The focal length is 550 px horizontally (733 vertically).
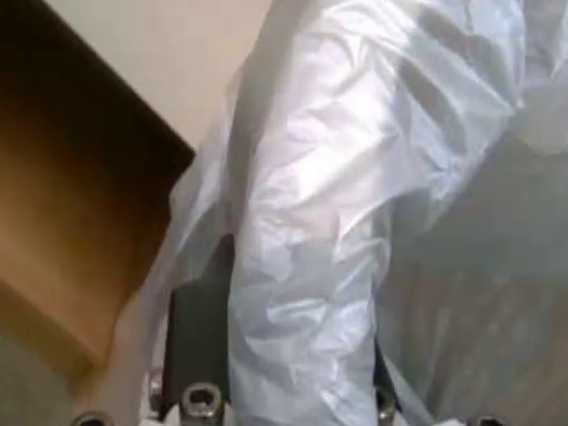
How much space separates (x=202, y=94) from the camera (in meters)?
0.376

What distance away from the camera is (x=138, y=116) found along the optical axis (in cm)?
71.5

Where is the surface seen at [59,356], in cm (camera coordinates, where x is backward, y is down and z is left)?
(-52.0, 10.6, 22.3)

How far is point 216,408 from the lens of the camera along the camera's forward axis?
100 mm

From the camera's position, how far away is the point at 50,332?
0.501 meters

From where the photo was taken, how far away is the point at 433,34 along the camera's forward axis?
0.124 m

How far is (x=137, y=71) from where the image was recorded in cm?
36.8

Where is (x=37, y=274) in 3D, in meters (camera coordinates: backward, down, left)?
(-0.496, 0.043, 0.233)

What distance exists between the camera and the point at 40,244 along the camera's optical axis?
512mm

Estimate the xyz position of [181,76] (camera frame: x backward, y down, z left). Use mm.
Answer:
(-370, -69, 69)

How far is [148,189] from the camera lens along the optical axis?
66.1 cm

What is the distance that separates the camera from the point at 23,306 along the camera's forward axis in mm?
484
